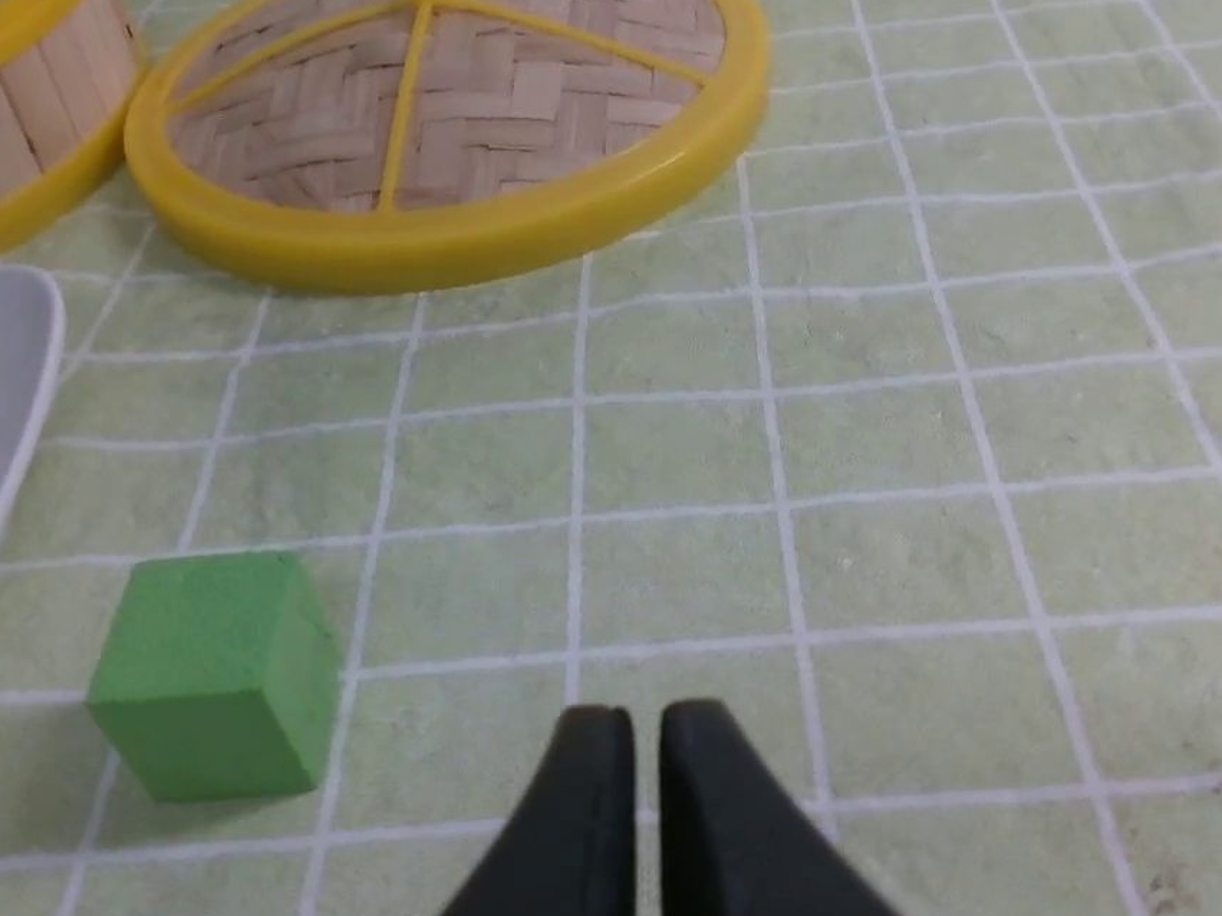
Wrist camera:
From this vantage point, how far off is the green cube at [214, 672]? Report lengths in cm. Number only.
24.3
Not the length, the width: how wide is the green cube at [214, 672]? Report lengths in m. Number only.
0.051
